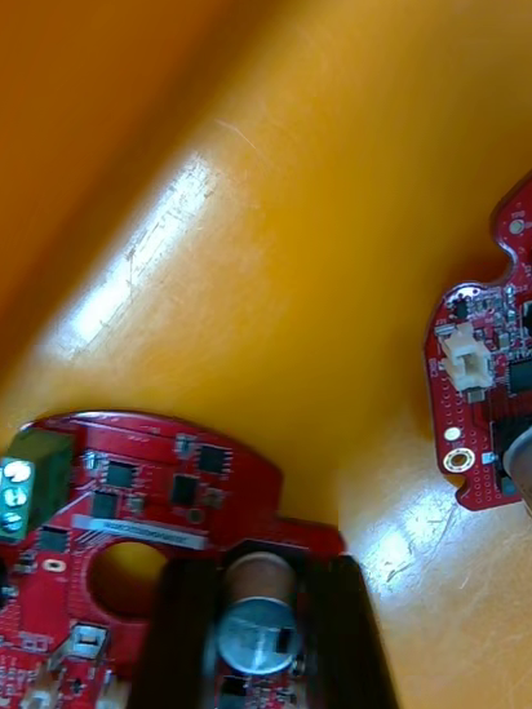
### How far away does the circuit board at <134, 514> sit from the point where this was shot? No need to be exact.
~105 millimeters.

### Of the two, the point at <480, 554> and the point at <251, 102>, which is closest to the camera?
The point at <251, 102>.

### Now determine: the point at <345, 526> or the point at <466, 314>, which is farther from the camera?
The point at <345, 526>.

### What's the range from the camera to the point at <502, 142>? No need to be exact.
~84 millimeters.

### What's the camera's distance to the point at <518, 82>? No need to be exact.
~81 millimeters.

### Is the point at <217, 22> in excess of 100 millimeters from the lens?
No.

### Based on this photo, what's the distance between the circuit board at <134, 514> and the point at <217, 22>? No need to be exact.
~91 millimeters.

